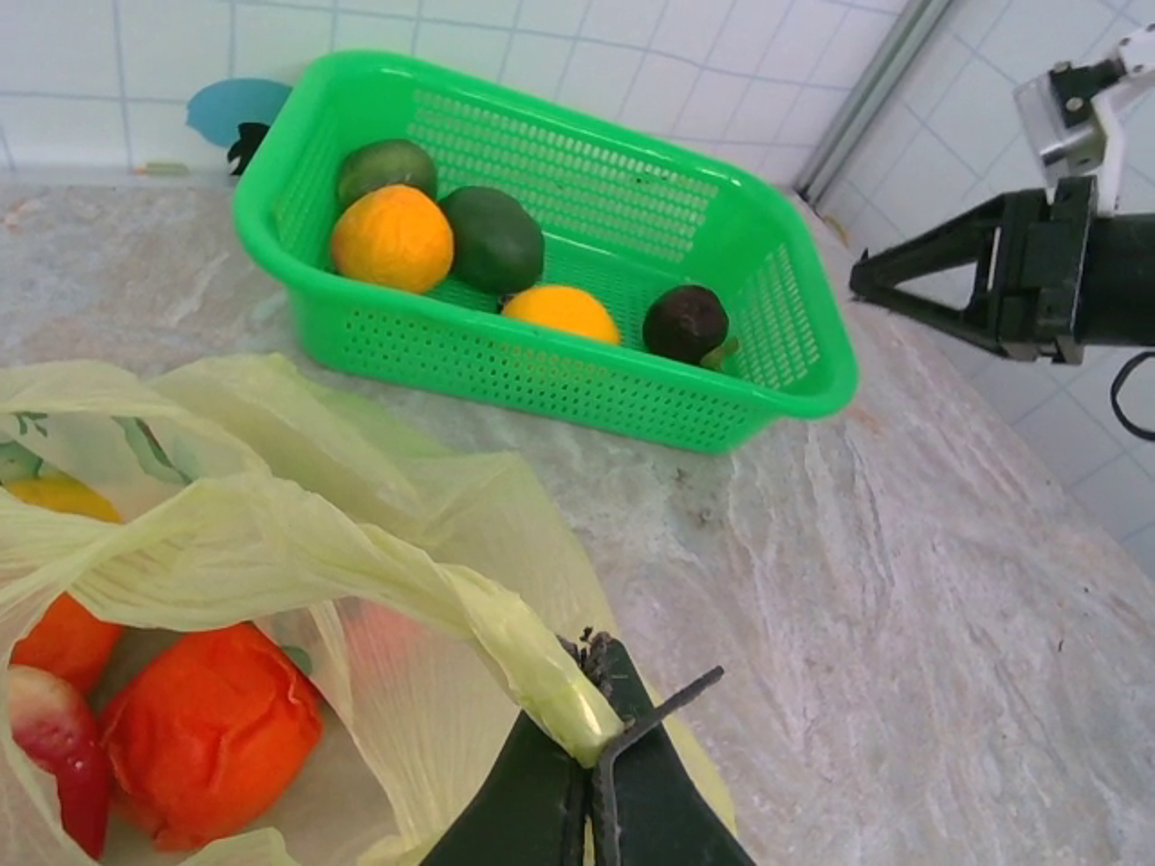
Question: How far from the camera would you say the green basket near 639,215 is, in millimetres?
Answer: approx. 582 mm

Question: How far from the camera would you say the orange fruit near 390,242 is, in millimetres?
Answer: approx. 443 mm

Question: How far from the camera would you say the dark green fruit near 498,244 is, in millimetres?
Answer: approx. 488 mm

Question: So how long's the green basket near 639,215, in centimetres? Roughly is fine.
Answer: approx. 37 cm

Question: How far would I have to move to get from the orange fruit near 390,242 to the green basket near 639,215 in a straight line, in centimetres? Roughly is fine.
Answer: approx. 23 cm

